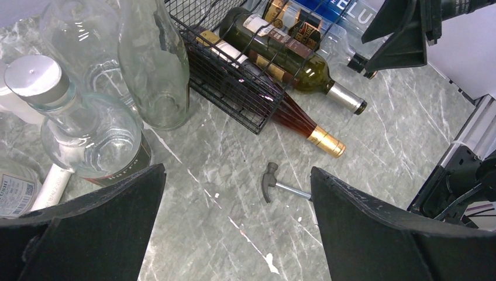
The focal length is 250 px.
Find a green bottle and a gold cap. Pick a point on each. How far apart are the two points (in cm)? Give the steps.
Green bottle: at (312, 81), depth ≈ 43.6 cm
Gold cap: at (321, 139), depth ≈ 41.7 cm
Gap in the image plane ≈ 10.0 cm
Depth gap = 43.6 − 41.7 = 1.9 cm
Straight-line distance = √(gap in the image plane² + depth gap²) = √(10.0² + 1.9²) = 10.2 cm
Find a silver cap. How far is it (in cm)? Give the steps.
Location: (35, 77)
Edges: (20, 97), (54, 60)
Size in pixels = √((54 − 20)² + (97 − 60)²) = 50 px
Physical size ≈ 3.2 cm
Distance from the camera = focal length × physical size / size in pixels = 250 × 3.2 / 50 = 16.0 cm
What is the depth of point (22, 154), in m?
0.365
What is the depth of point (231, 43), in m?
0.449
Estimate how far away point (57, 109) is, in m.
0.184
